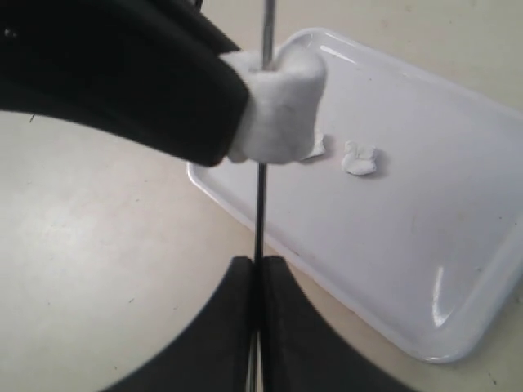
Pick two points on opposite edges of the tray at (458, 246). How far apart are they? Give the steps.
Physical span ≈ 19.9 cm
Opposite edges: (342, 302), (438, 78)
Span in pixels = √((438 - 342)² + (302 - 78)²) = 244 px
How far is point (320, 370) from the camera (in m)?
0.065
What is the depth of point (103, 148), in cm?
40.3
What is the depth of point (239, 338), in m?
0.075
